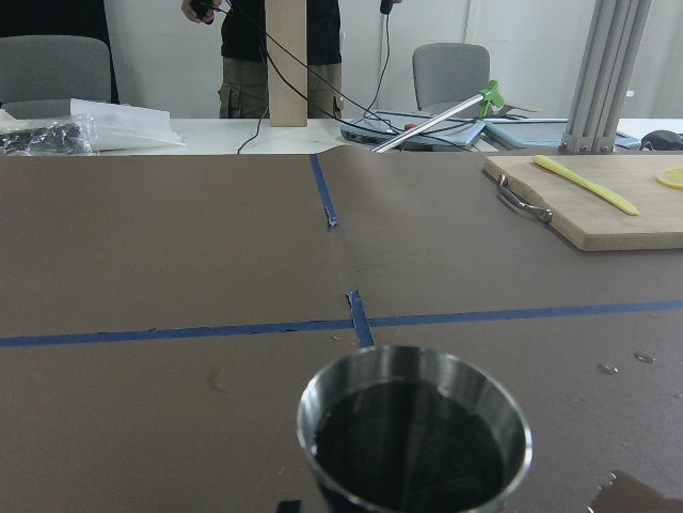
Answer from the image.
[request] Between the spot at pixel <444, 44> and the spot at pixel <580, 472>, which is further from where the shot was taken?
[reply] the spot at pixel <444, 44>
[request] Depth check: which is nearer the camera, the spot at pixel <18, 415> or the spot at pixel <269, 166>?
[reply] the spot at pixel <18, 415>
[request] Find the distance between the spot at pixel <164, 357> and the camera. A rough figure will do.
[reply] about 0.30 m
[request] Compute the depth of the spot at pixel <200, 360> in camera coordinates. A rough figure will do.
[reply] about 0.30 m
[request] Estimate the camera's range to the spot at pixel <122, 356>. A rough figure will do.
[reply] about 0.30 m
